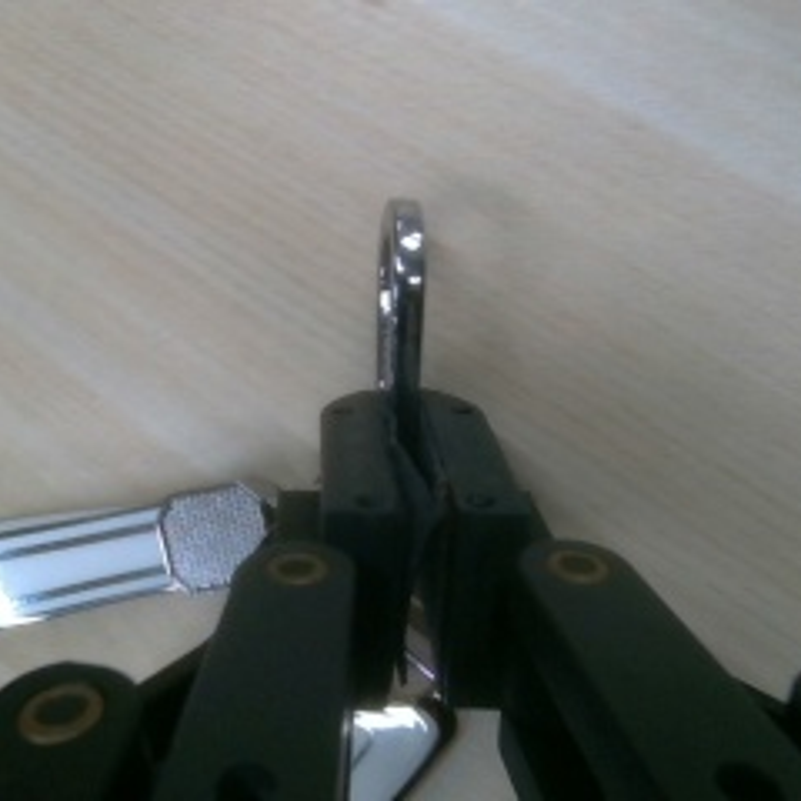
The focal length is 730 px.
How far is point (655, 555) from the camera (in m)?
0.107
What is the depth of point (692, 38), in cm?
9.8
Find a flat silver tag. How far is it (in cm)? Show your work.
Location: (25, 565)
Edge pixels: (55, 516), (71, 609)
Apparent size = sqrt((71 - 55)^2 + (609 - 516)^2) = 94 px
True size ≈ 1.8 cm
Depth = focal length * true size / apparent size = 730 * 1.8 / 94 = 14.0 cm
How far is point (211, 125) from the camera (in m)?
0.123
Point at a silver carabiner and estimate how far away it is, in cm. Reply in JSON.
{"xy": [398, 285], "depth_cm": 10.0}
